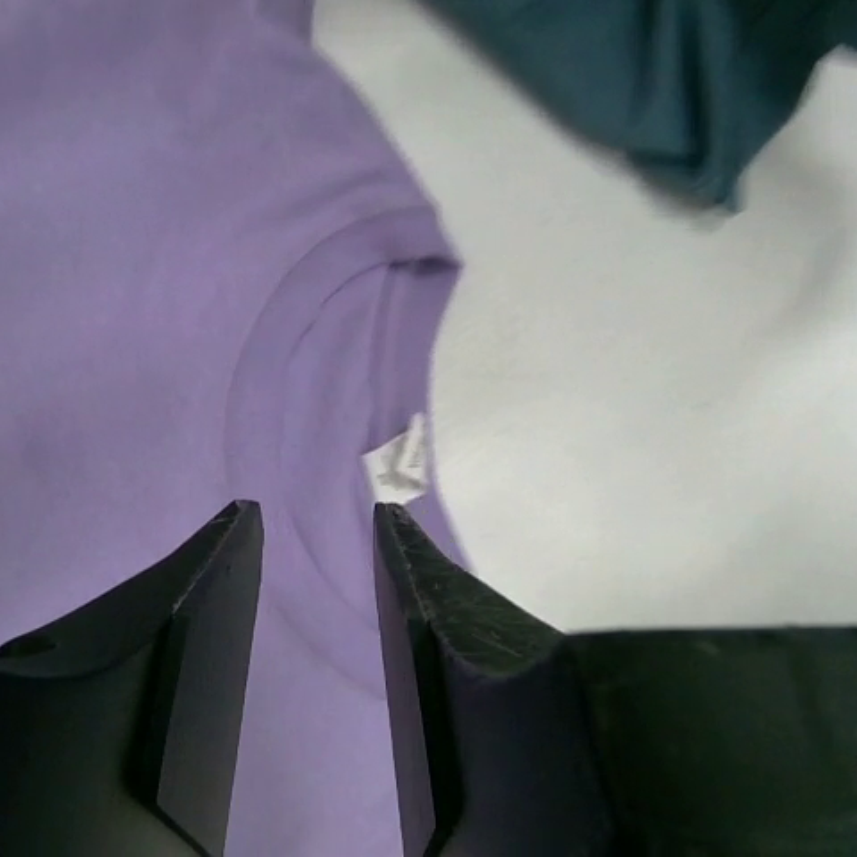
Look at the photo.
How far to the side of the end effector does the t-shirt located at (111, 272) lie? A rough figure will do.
The sideways correction needed to align the end effector with the t-shirt located at (111, 272) is 7 cm to the left.

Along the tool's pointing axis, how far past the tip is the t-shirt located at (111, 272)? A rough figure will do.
Looking down the gripper's axis, the fingertips are behind the t-shirt located at (111, 272) by 12 cm.

